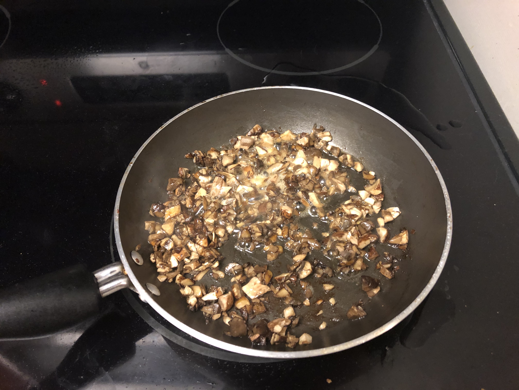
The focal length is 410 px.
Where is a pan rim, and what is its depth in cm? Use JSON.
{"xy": [287, 353], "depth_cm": 30.0}
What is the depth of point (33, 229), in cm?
39.8
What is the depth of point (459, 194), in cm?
40.7
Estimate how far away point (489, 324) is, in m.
0.337
